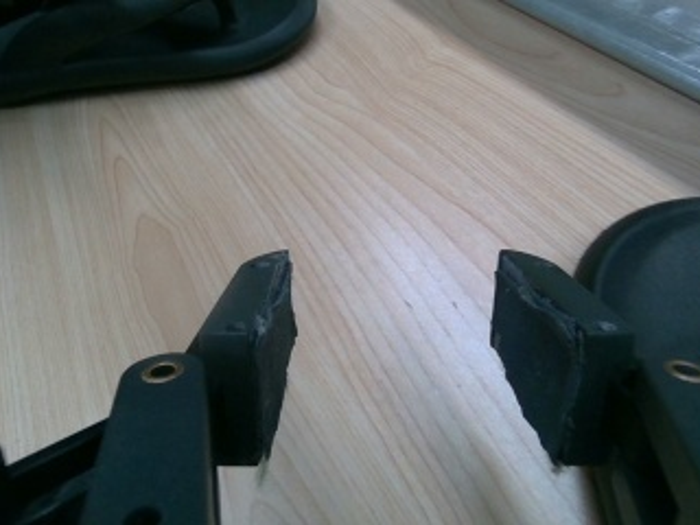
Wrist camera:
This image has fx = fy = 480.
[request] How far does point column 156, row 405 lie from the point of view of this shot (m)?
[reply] ~0.062 m
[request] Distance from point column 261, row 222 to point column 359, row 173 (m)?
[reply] ~0.052 m
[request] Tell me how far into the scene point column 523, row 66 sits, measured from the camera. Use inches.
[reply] ~9.6 in
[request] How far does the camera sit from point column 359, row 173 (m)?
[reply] ~0.228 m
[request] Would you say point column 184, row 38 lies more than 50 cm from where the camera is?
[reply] Nope
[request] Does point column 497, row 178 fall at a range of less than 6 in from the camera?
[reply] Nope
